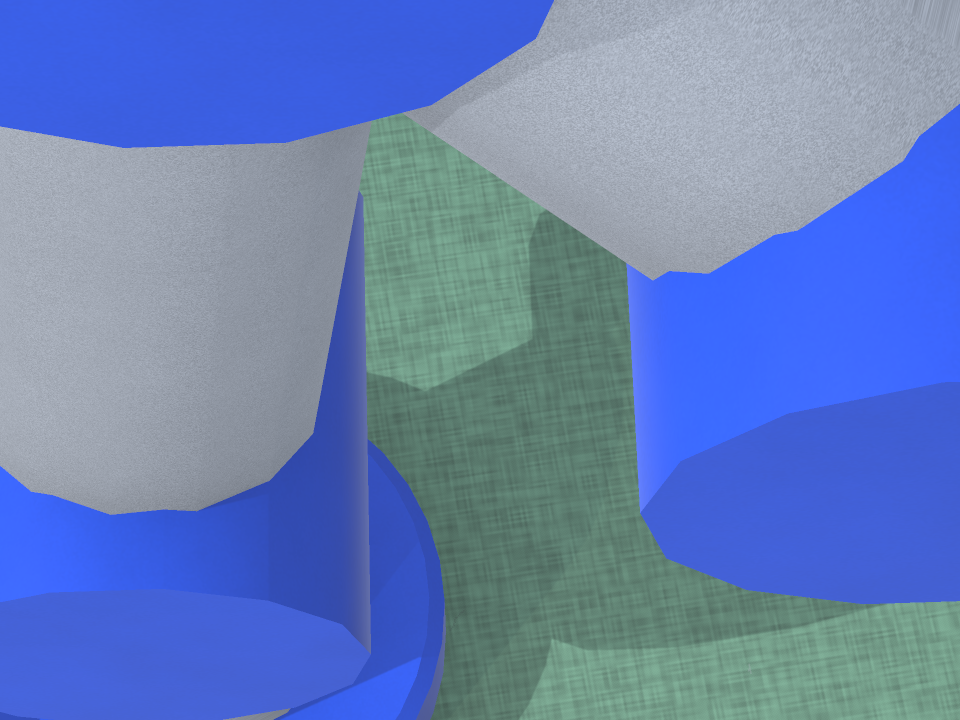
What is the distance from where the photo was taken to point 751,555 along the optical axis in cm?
46.6

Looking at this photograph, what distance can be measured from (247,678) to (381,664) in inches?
4.86

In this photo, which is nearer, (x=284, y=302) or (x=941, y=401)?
(x=941, y=401)

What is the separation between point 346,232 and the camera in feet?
1.72

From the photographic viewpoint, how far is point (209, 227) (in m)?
0.47

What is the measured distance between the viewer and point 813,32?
0.40 metres

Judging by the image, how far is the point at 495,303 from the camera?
2.770ft

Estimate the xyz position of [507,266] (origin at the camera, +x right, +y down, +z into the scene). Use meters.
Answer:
(0.008, -0.027, 0.849)

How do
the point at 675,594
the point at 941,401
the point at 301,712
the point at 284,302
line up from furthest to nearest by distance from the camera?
the point at 675,594, the point at 301,712, the point at 284,302, the point at 941,401

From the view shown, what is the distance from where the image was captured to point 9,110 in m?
0.40

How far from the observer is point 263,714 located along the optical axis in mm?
753

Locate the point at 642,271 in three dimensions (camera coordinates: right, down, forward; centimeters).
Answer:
(2.5, -1.3, 44.3)

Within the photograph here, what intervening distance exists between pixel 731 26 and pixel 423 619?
396 mm

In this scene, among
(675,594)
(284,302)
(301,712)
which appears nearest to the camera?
(284,302)

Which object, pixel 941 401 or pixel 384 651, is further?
pixel 384 651

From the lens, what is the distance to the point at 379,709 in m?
0.76

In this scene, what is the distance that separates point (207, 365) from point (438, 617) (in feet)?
0.86

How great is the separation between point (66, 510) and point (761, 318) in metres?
0.22

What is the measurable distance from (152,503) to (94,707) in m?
0.09

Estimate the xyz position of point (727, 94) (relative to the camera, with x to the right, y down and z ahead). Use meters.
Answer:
(0.034, -0.036, 0.401)

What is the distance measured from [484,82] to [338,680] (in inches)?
10.88

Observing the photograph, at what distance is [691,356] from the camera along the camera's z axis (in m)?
0.43

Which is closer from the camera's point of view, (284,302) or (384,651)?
(284,302)
